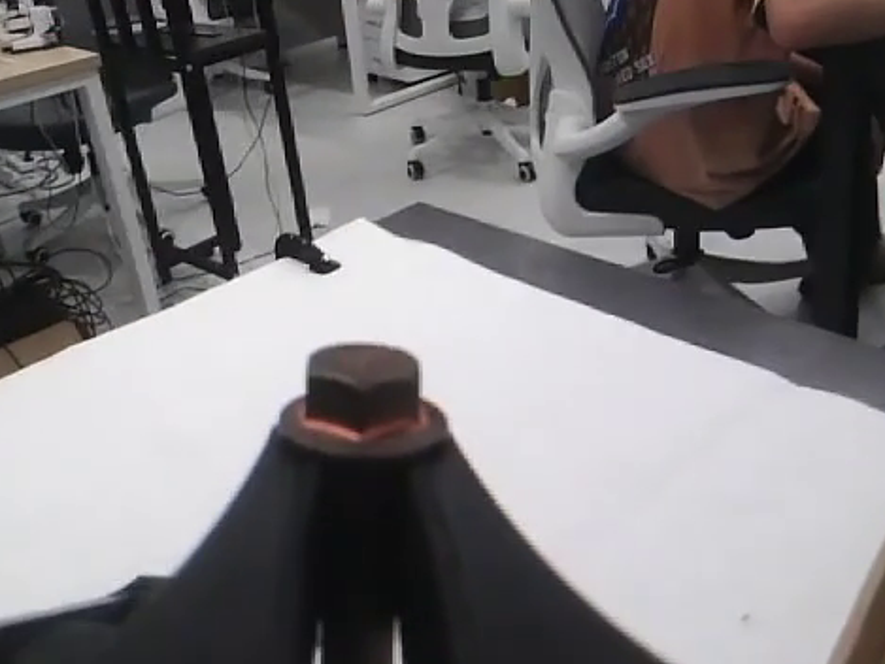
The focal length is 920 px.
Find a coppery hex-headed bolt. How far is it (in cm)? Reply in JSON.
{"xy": [365, 385], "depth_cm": 10.7}
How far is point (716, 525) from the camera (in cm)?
46.2
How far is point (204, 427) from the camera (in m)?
0.598
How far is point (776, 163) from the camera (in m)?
1.551
